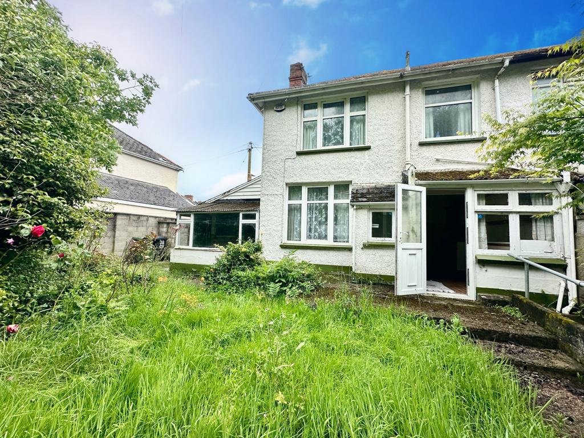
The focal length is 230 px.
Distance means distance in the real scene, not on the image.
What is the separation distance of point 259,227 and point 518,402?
6.97 m

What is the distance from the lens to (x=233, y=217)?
924 cm

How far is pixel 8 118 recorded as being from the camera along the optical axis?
3012mm

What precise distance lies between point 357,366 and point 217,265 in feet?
15.4

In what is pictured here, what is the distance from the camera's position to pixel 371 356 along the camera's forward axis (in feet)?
8.67

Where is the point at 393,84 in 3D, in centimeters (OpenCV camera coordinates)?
(305, -407, 700)

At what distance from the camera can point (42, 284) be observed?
327cm

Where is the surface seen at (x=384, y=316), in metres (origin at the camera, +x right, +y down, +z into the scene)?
(1.47, 1.55, 3.68)

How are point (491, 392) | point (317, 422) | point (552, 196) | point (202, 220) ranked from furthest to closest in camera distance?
point (202, 220) > point (552, 196) > point (491, 392) > point (317, 422)

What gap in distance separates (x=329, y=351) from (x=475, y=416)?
4.44ft

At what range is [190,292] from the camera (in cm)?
500

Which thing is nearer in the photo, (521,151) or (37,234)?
(37,234)

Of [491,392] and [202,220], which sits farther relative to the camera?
[202,220]

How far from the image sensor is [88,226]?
3941 mm

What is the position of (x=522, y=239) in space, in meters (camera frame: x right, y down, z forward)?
(5.27, 0.46, 5.32)

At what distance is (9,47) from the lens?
2975mm

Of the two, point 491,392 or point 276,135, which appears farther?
point 276,135

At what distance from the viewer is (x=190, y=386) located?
2.01 metres

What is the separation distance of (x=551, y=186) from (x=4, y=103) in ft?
31.9

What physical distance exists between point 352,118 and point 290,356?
7206 mm

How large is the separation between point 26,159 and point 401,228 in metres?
6.45

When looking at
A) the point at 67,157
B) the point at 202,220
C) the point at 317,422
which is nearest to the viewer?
the point at 317,422

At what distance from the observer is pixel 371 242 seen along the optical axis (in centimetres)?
667
